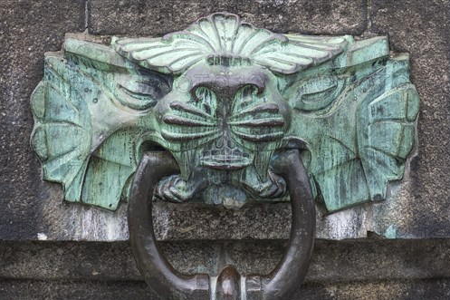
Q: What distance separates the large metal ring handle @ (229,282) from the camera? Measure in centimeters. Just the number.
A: 161
